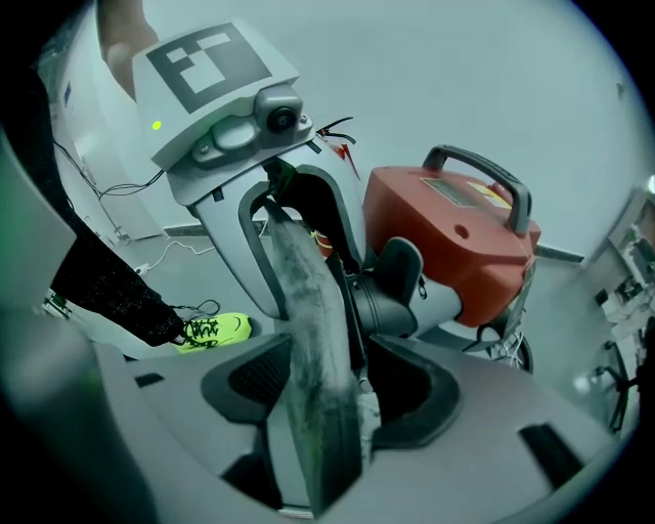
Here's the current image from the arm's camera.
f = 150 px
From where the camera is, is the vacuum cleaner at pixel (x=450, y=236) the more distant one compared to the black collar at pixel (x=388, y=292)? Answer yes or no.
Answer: No
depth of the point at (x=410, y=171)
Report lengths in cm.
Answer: 15.2
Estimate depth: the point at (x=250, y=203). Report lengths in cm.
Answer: 10.2
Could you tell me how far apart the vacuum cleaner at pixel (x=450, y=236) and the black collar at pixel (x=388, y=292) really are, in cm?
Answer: 5.7
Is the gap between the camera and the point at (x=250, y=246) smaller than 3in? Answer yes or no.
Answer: No
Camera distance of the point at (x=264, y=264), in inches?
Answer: 4.2
